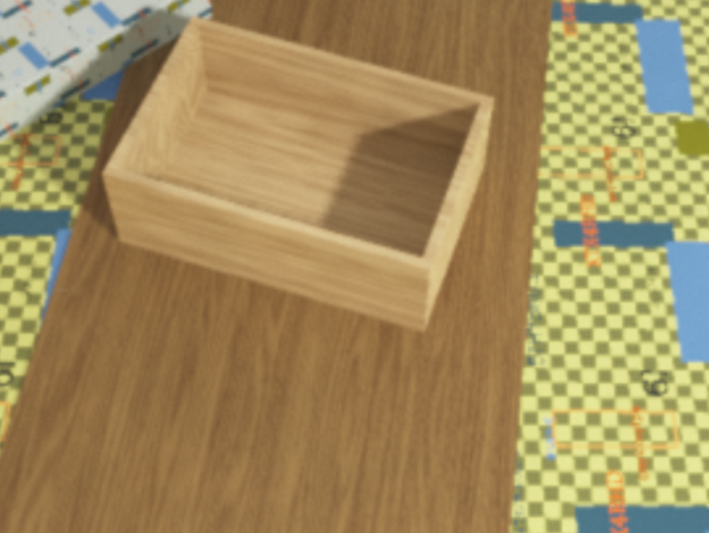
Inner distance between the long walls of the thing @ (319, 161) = 122 mm
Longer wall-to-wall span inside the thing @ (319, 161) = 192 mm
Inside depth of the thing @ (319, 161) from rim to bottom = 67 mm
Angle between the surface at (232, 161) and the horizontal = 0 degrees
